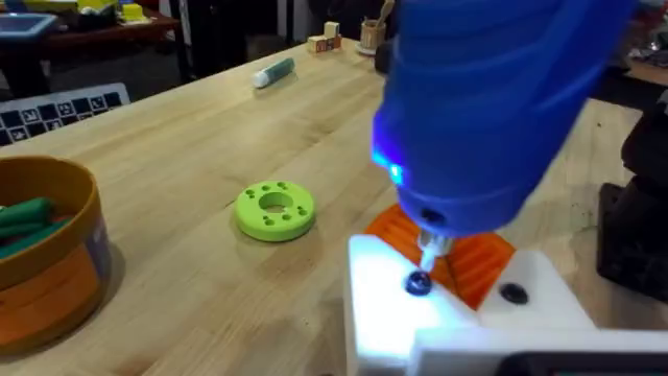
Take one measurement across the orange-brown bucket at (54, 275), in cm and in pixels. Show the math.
Physical span ≈ 14.5 cm
Endpoints: (54, 159), (54, 337)
Span in pixels = 337 - 159 = 178 px
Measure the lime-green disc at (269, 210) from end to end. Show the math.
Physical span ≈ 8.5 cm
Endpoints: (235, 210), (314, 210)
Span in pixels = 314 - 235 = 79 px
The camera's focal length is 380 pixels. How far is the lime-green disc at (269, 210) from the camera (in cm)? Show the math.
Depth = focal length × physical span / span in pixels = 380 × 8.5 / 79 = 40.9 cm
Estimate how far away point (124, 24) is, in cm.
136.7
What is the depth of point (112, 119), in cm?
58.8
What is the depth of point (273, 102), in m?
0.684
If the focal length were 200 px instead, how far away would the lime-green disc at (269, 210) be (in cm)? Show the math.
Depth = focal length × physical span / span in pixels = 200 × 8.5 / 79 = 21.5 cm
